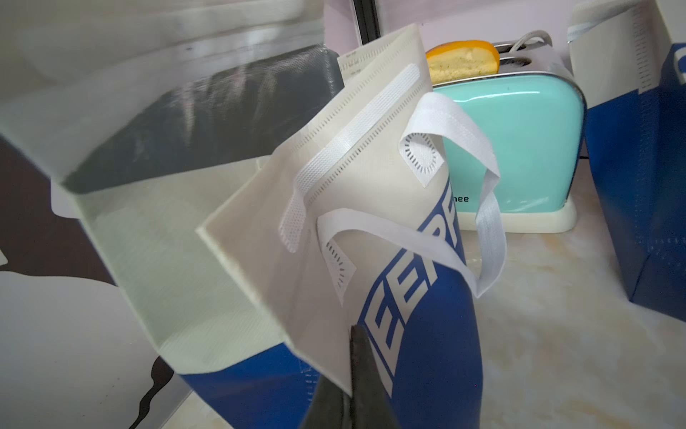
In terms of distance to the camera, between pixel (x=149, y=398) and pixel (x=66, y=243) the larger belongs to pixel (x=149, y=398).
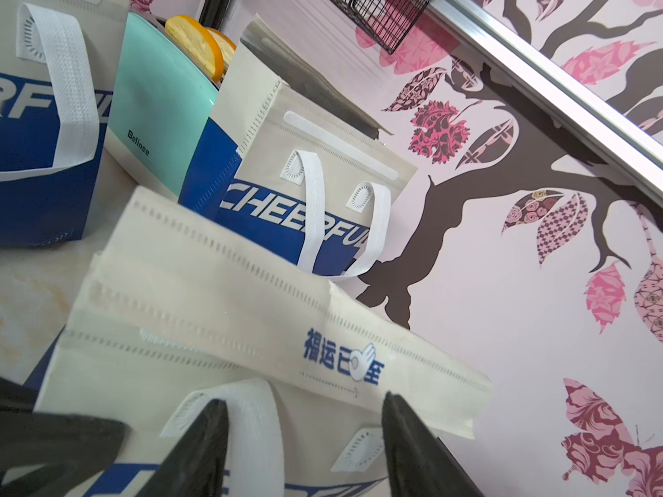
In terms of distance to the camera, between pixel (x=625, y=250) and pixel (x=119, y=421) the larger belongs to pixel (x=625, y=250).
